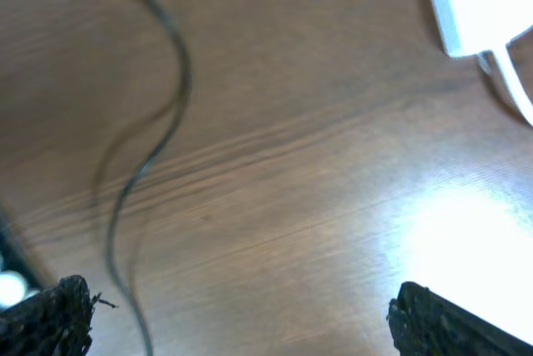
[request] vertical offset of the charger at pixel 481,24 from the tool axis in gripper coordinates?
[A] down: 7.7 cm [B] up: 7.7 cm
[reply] B
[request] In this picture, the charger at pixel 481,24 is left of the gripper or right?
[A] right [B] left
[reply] A
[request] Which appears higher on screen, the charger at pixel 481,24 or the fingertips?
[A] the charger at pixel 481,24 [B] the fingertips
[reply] A
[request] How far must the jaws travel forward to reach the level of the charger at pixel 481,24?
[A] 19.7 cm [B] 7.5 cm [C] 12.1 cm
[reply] A
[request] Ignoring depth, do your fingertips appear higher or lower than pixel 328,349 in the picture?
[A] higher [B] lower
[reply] A
